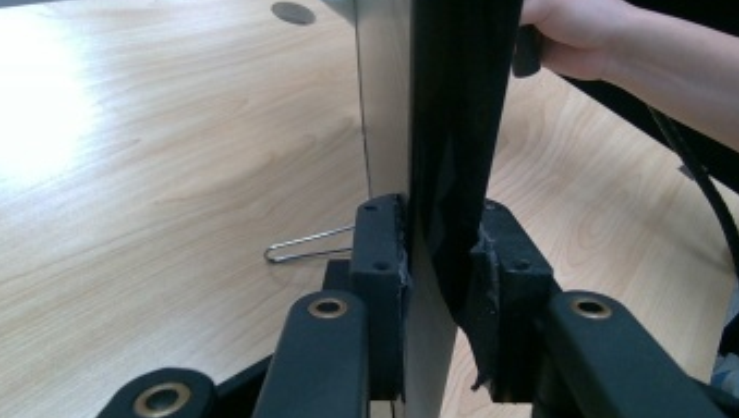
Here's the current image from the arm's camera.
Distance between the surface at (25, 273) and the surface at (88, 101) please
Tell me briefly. Around 153 millimeters.
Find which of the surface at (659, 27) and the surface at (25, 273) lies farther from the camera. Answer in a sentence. The surface at (659, 27) is more distant.
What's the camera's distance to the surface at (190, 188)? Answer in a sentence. It's about 324 millimeters away.
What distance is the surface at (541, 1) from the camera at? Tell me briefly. 352 millimeters.
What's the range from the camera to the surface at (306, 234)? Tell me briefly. Approximately 325 millimeters.
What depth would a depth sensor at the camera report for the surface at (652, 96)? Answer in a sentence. The depth is 376 millimeters.
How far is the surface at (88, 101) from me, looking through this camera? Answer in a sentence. It's about 354 millimeters away.
